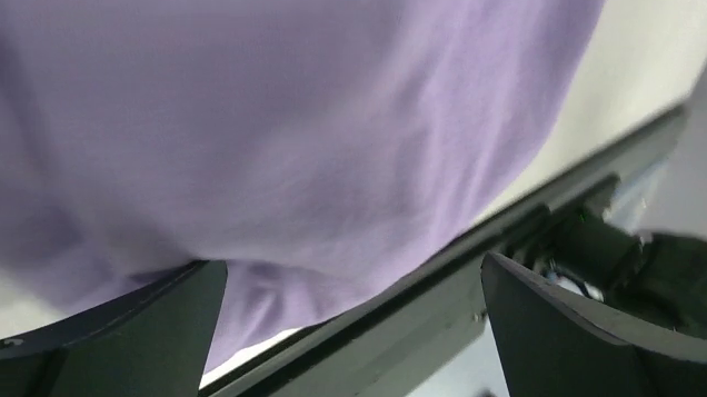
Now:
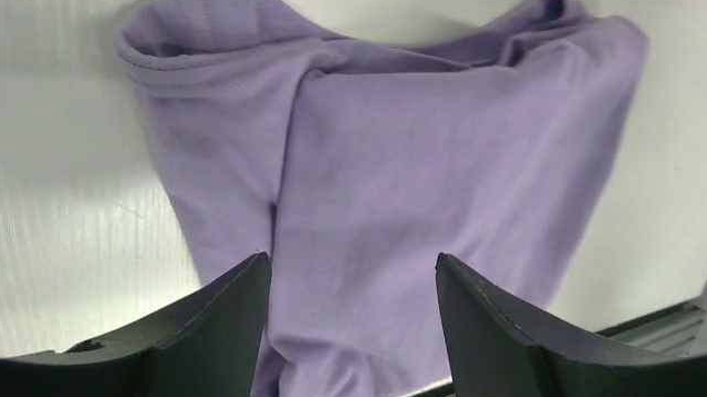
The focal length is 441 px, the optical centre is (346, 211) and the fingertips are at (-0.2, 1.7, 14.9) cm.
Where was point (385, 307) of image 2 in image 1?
[288, 200]
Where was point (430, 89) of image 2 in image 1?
out of view
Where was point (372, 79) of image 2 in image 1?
out of view
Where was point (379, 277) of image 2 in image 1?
[261, 158]
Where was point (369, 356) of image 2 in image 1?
[292, 268]
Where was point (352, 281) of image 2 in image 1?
[215, 174]
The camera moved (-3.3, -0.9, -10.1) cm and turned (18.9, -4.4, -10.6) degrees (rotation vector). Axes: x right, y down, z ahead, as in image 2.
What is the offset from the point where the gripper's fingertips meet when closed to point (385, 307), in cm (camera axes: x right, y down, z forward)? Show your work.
Match in image 1: (288, 200)
Lens distortion: small
With the camera's turn undone = (288, 200) rotated by (-18.9, 4.4, 10.6) degrees = (310, 341)
Parallax in x = 310 - 385 = -75 px
Pixels from centre = 310 - 346 = -36 px
Depth = (focal length * move right - pixels from centre * move ahead) / parallax = (441 * (-3.3) - (-36) * (-10.1)) / (-75) = (-1455.3 - 363.6) / (-75) = -1818.9 / (-75) = 24.3 cm
Right of the camera = (x - centre x) * depth / focal length = (385 - 346) * 24.3 / 441 = 2.1 cm
Down from the camera = (y - centre y) * depth / focal length = (307 - 211) * 24.3 / 441 = 5.3 cm
From the fingertips = (right, down, depth) - fingertips = (2.1, 5.3, 24.3) - (-0.2, 1.7, 14.9) = (2.3, 3.6, 9.4) cm
Between the fingers? no
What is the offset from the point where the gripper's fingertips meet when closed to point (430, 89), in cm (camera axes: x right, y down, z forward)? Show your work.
Match in image 1: out of view, so can't triangulate
Depth: about 20.0 cm
Right of the camera = (x - centre x) * depth / focal length = (430 - 346) * 20.0 / 441 = 3.8 cm
Down from the camera = (y - centre y) * depth / focal length = (89 - 211) * 20.0 / 441 = -5.5 cm
From the fingertips = (right, down, depth) - fingertips = (3.8, -5.5, 20.0) - (-0.2, 1.7, 14.9) = (4.0, -7.2, 5.1) cm
Between the fingers? no
